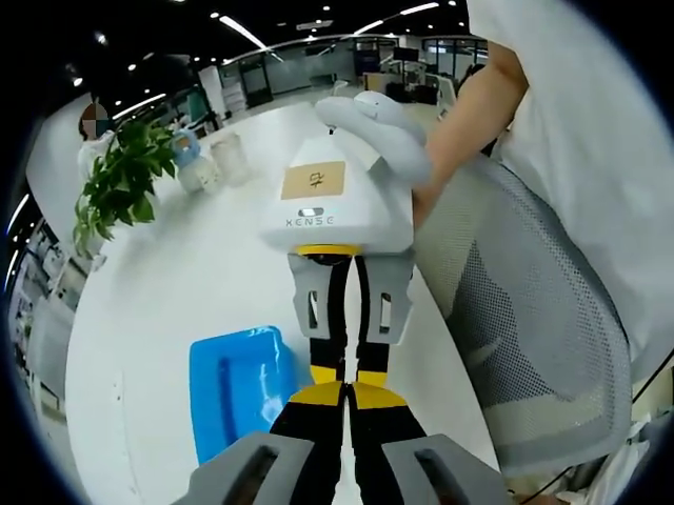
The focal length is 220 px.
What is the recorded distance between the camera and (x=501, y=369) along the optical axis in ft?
0.669

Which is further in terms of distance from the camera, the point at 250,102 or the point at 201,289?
the point at 250,102

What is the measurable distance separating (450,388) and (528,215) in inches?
8.40

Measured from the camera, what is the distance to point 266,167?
54.0 centimetres

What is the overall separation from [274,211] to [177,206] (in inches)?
27.09

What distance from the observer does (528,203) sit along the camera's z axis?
0.592ft

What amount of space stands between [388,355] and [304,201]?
0.378 feet

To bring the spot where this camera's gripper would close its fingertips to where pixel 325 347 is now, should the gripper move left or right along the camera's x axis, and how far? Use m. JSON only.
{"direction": "left", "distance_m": 0.020}

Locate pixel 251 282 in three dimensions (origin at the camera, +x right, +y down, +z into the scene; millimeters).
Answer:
(-150, 12, 316)

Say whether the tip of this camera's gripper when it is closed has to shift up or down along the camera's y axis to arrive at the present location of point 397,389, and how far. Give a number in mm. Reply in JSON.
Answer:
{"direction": "down", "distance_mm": 66}

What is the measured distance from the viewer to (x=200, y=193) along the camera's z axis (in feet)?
1.725

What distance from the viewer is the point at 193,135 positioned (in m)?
0.434

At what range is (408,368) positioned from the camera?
227 millimetres

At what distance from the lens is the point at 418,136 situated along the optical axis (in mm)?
70

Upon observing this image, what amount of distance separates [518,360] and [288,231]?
10.39 inches

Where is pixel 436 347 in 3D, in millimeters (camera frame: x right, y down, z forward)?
(102, 86, 237)

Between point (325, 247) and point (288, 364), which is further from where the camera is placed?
point (288, 364)

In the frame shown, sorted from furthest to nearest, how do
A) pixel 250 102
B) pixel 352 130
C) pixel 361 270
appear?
pixel 250 102 > pixel 361 270 > pixel 352 130

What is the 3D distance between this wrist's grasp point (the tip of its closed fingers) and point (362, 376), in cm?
3.5

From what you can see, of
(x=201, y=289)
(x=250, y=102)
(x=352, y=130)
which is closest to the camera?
(x=352, y=130)

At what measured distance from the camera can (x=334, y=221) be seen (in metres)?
0.074

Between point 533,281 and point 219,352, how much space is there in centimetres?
37.8

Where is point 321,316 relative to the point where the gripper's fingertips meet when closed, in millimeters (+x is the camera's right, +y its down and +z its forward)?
(-23, -30, 35)

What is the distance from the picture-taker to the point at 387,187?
8.6 cm

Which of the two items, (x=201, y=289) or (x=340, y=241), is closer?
(x=340, y=241)

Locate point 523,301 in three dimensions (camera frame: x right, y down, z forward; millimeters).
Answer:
(194, 30, 191)

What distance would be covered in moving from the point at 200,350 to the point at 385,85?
4004 millimetres
